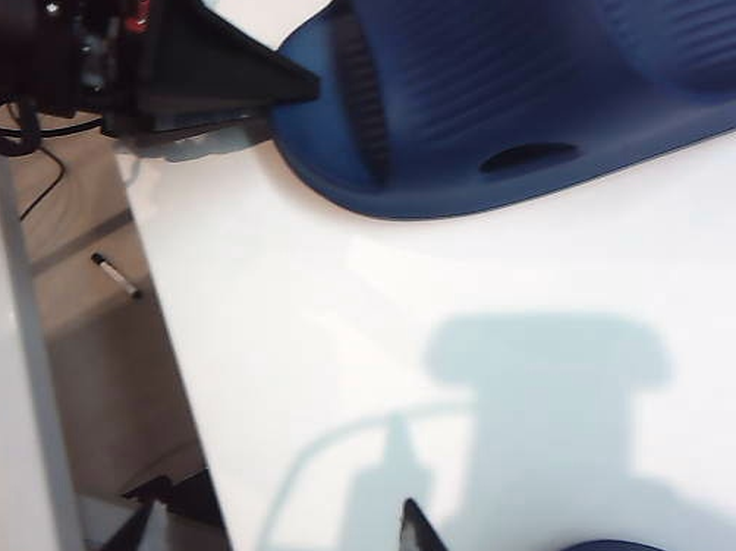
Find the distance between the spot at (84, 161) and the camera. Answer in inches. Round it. The spot at (84, 161) sits about 58in away.
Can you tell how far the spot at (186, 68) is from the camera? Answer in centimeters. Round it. It's 26cm away.
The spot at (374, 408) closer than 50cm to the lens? Yes
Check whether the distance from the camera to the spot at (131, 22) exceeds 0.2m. Yes
